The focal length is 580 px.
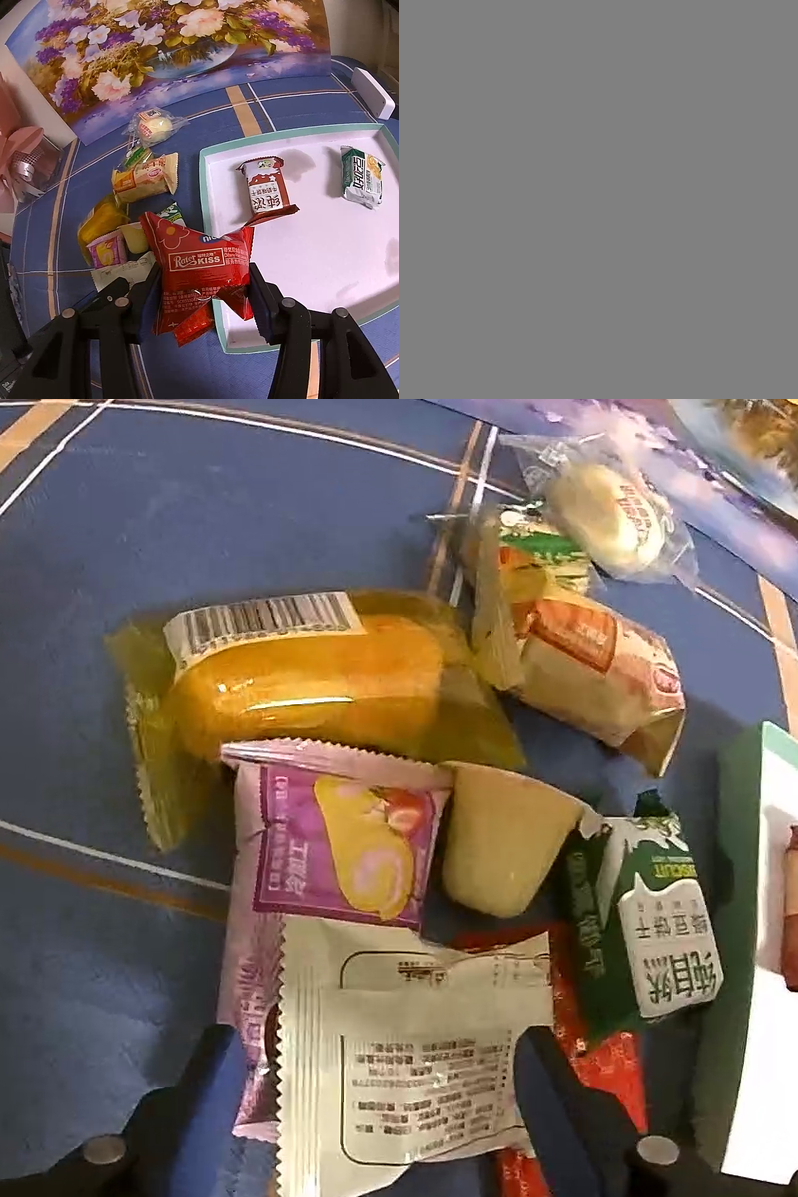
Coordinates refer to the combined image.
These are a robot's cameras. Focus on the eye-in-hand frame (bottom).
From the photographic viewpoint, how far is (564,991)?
0.546ft

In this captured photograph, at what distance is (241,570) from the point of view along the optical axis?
204 mm

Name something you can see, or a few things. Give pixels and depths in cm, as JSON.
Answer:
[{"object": "white packet", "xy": [416, 1072], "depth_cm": 11.3}]

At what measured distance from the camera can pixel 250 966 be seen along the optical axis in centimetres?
12.1

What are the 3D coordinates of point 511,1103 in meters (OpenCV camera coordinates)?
(0.028, 0.072, 0.122)

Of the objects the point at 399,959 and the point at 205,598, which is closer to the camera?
the point at 399,959

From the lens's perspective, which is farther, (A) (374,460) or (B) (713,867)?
(A) (374,460)

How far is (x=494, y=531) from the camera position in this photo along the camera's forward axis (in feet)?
0.712

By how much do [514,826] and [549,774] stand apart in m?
0.053

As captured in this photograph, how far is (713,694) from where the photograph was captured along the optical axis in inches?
9.89

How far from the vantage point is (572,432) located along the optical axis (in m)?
0.286

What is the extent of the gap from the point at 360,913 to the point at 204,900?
0.181 feet

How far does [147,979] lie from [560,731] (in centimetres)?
16.5

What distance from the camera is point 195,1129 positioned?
0.074 metres

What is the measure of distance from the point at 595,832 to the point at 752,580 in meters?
0.273

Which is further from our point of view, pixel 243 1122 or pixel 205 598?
pixel 205 598

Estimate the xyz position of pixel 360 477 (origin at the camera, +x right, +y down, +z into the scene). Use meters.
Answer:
(-0.016, -0.150, 0.241)

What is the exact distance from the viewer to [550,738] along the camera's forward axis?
0.690 feet
